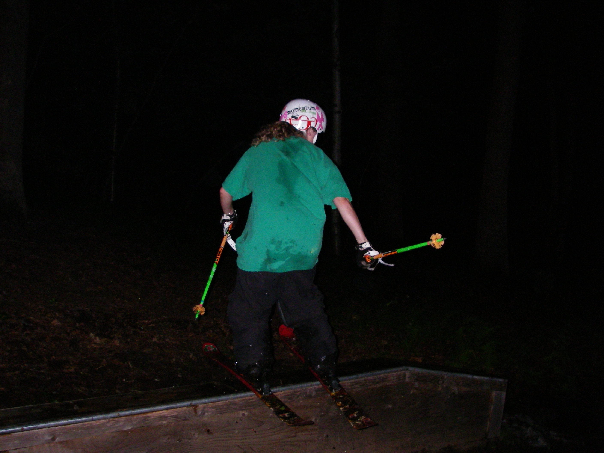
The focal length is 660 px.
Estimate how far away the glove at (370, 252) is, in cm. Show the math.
Edges: (365, 241), (392, 266)
Real span ≈ 19.3 cm
Apparent span = sqrt((392 - 365)^2 + (266 - 241)^2) = 37 px
Distance = focal length * real span / apparent span = 660 * 19.3 / 37 = 344.3 cm
